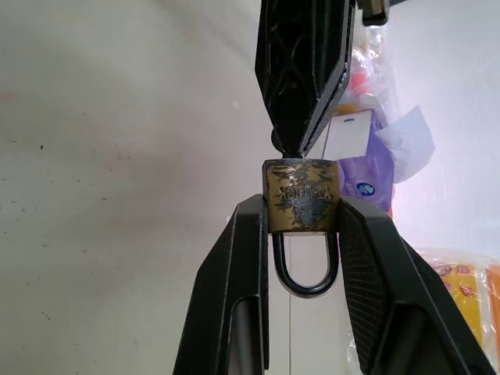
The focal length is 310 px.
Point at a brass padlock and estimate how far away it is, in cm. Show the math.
Position in the image: (301, 187)
Edge pixels: (265, 196), (339, 194)
Span in the image = sqrt((339 - 265)**2 + (196 - 194)**2) = 74 px
Physical span ~ 2.3 cm
Depth = focal length * physical span / span in the image = 310 * 2.3 / 74 = 9.6 cm
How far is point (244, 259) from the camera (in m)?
0.07
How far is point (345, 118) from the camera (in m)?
0.38
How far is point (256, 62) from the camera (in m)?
0.10
